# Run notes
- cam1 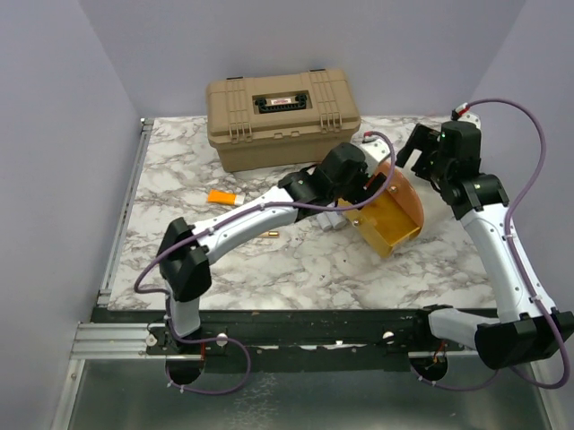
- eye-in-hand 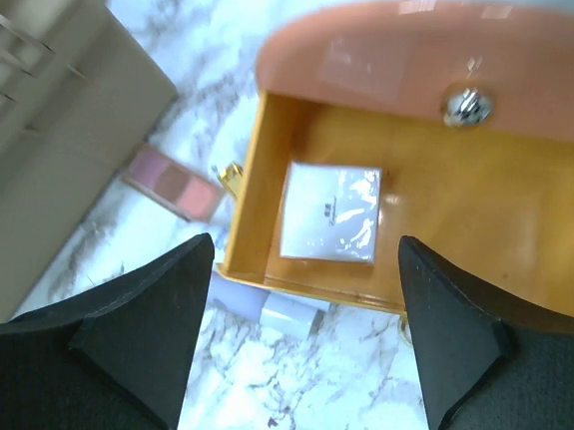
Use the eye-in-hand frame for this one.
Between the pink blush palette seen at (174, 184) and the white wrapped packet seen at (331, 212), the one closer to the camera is the white wrapped packet.
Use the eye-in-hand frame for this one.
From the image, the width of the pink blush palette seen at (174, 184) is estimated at 5 centimeters.
